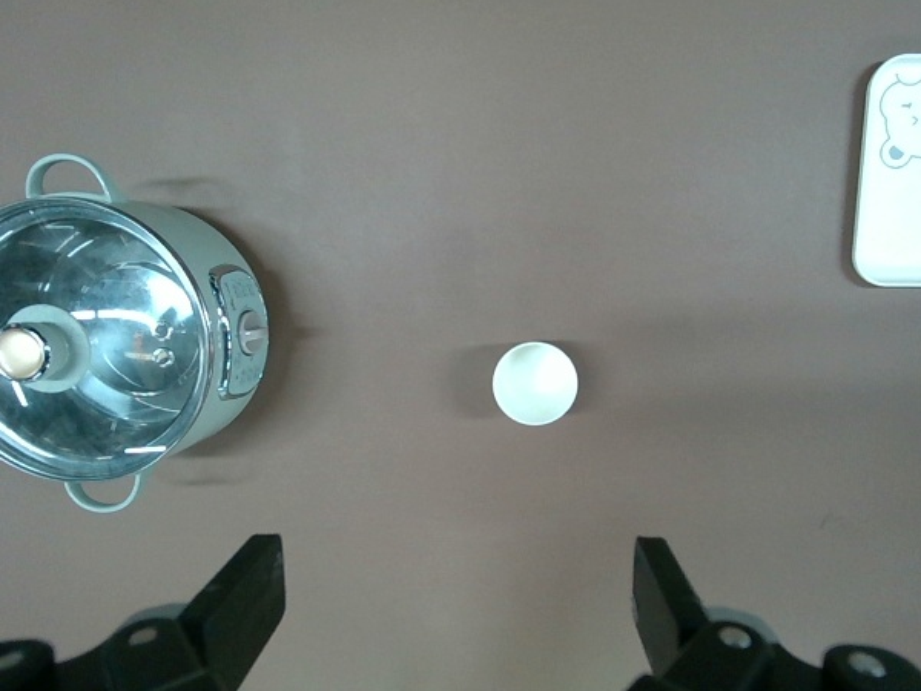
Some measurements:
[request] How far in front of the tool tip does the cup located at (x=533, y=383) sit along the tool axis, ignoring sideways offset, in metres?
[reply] about 0.422 meters
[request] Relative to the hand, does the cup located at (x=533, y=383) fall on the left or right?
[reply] right
